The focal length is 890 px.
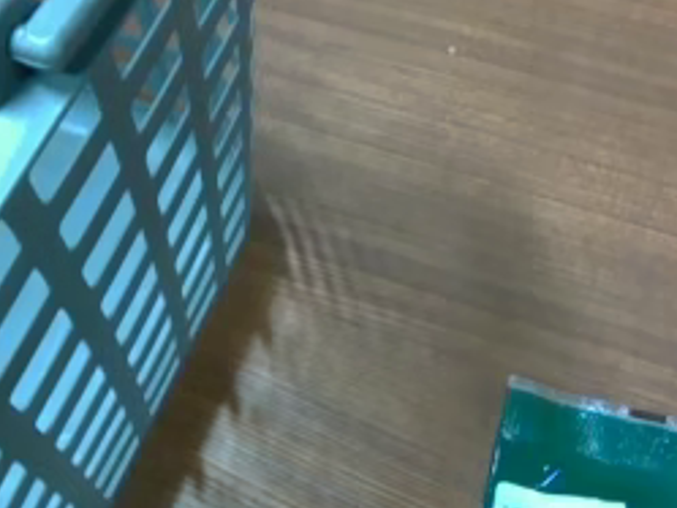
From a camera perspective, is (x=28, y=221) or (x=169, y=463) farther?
(x=169, y=463)

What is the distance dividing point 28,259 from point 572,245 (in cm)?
30.7

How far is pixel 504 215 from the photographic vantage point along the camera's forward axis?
0.447 meters

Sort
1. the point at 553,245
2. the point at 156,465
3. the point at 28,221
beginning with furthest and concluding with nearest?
the point at 553,245
the point at 156,465
the point at 28,221

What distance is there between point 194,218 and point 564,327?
194mm

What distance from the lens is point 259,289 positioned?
43.3cm

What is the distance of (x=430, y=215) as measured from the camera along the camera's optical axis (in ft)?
1.473

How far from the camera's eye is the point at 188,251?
1.055ft

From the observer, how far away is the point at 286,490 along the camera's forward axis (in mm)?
387

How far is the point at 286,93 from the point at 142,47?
0.285m

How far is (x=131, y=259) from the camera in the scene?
261 millimetres

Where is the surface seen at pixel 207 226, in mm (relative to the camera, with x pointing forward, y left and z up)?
(334, 50, 10)

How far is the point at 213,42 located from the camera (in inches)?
10.25

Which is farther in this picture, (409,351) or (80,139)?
(409,351)

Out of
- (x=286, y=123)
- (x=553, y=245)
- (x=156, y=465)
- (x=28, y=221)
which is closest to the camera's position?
(x=28, y=221)

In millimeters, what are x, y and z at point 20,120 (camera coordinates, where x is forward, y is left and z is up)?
(152, 56, 23)

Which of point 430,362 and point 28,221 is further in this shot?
point 430,362

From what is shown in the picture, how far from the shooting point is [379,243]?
44.3 centimetres

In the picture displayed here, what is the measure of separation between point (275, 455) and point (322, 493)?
27 mm

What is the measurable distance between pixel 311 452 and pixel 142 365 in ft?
0.348

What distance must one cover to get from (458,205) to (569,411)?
0.117m

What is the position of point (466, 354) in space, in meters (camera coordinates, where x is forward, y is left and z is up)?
(0.414, -0.058, -0.046)

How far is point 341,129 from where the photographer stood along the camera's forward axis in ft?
1.563
